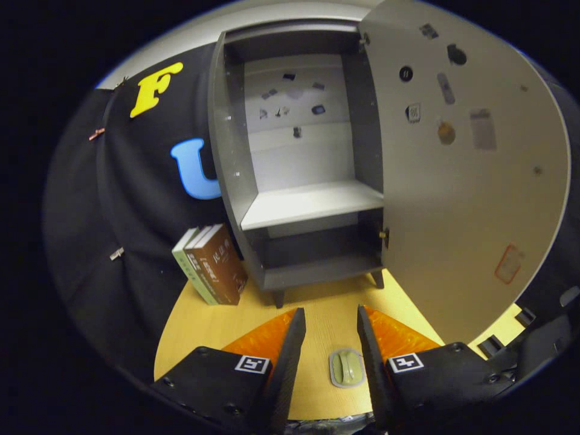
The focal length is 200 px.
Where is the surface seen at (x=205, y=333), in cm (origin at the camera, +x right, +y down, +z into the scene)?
(-25.9, 35.6, 42.5)

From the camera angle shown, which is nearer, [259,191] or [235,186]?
[235,186]

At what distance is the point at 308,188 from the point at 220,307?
0.52 meters

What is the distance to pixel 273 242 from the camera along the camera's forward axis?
68.3cm

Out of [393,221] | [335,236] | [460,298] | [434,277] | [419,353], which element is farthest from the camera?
[335,236]

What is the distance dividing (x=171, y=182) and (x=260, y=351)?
791 millimetres

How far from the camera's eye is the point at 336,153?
63.8cm

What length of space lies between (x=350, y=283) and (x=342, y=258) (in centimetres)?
11.6

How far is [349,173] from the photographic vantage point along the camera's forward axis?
2.194 feet

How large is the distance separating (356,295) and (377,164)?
422mm

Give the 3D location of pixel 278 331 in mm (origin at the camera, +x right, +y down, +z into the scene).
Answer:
(-12, 82, 107)

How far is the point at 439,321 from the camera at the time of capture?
217mm

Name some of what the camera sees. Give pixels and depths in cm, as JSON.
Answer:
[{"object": "yellow table", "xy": [327, 308], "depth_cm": 48.5}, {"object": "door", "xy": [466, 181], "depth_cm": 15.8}, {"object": "grey cabinet", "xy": [303, 181], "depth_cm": 67.9}]

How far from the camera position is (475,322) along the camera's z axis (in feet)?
0.44

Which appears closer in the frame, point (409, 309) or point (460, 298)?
point (460, 298)

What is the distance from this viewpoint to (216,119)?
326 millimetres

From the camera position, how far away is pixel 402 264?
1.156 feet

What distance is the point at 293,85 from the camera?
0.53 metres
